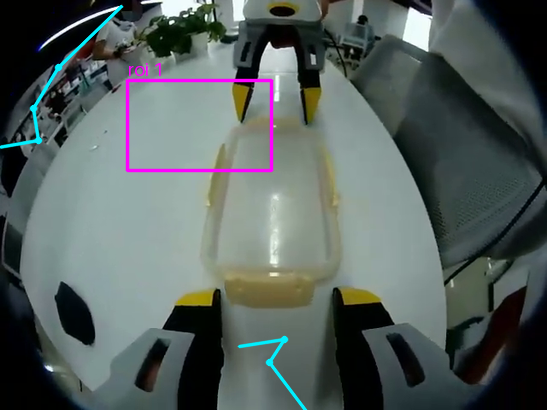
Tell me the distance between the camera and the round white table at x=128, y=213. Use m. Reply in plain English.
The distance from the camera to the round white table at x=128, y=213 comes out to 0.156 metres.
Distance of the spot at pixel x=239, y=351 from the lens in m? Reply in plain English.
The spot at pixel x=239, y=351 has a depth from the camera of 0.100 metres.
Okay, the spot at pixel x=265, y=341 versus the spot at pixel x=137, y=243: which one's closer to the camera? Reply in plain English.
In the depth comparison of the spot at pixel x=265, y=341 and the spot at pixel x=137, y=243, the closer one is the spot at pixel x=265, y=341.
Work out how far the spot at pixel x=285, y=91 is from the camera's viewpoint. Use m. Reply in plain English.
The depth of the spot at pixel x=285, y=91 is 0.279 metres.
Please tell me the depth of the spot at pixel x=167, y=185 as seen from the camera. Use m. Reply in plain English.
The depth of the spot at pixel x=167, y=185 is 0.174 metres.
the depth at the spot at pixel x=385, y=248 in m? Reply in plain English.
From the look of it, the spot at pixel x=385, y=248 is 0.141 metres from the camera.
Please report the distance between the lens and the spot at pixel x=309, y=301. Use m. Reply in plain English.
From the look of it, the spot at pixel x=309, y=301 is 0.121 metres from the camera.
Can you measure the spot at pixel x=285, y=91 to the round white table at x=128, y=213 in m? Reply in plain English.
The vector from the spot at pixel x=285, y=91 to the round white table at x=128, y=213 has a length of 0.307 metres.
